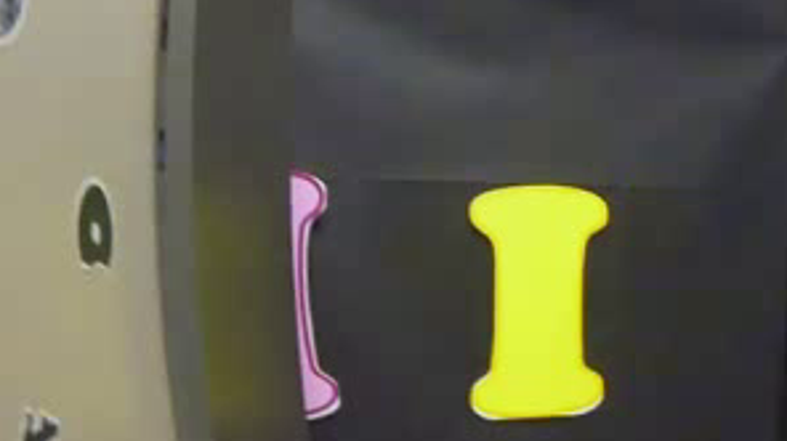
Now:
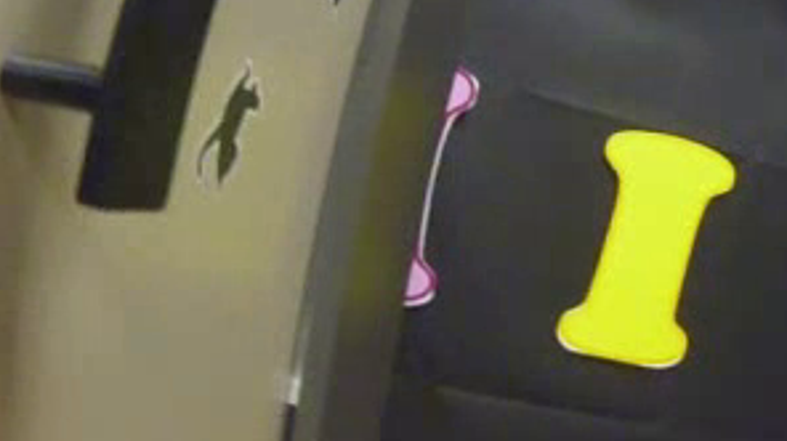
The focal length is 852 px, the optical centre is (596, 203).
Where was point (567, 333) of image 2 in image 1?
[481, 403]
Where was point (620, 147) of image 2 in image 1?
[484, 209]
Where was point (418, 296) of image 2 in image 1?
[322, 407]
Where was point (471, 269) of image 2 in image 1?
[370, 362]
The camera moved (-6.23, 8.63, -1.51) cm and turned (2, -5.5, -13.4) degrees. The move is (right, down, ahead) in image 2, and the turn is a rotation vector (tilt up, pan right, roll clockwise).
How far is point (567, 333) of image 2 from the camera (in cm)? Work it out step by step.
Match in image 1: (481, 403)
Lens distortion: too large to triangulate
Estimated depth ~ 94.6 cm
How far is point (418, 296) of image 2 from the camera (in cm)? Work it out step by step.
Match in image 1: (322, 407)
Lens distortion: too large to triangulate
Estimated depth ~ 89.6 cm
